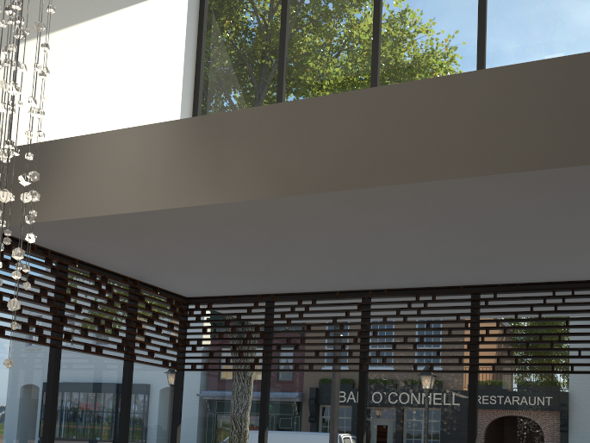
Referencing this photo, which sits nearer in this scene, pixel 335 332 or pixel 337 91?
pixel 335 332

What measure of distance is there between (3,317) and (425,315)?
3003 mm

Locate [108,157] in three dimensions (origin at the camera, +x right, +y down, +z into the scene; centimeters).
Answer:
(-107, -35, 438)

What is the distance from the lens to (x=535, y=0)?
6.08 meters

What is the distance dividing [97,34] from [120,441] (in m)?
3.14

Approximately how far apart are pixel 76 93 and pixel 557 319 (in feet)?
12.6

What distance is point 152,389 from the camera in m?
6.15

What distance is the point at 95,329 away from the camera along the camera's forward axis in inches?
220

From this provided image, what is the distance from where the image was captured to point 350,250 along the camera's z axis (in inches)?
187

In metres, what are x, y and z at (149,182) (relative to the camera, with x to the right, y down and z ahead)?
(-0.80, -0.21, 4.20)

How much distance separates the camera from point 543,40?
5.96m

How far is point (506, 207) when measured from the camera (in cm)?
380

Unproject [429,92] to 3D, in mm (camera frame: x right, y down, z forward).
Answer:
(625, -583, 3631)

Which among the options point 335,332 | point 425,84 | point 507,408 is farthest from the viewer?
point 335,332

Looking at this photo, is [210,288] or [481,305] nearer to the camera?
[481,305]

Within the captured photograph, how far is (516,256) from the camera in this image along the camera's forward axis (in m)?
4.70

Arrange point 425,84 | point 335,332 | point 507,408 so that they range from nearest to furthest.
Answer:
point 425,84, point 507,408, point 335,332

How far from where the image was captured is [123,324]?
226 inches

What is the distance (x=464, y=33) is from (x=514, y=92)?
2.97 meters

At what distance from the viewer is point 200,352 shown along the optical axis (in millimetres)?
6379

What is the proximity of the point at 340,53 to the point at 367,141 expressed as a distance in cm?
317

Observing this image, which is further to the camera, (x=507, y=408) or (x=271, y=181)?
(x=507, y=408)

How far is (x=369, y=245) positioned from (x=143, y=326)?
2.41 meters
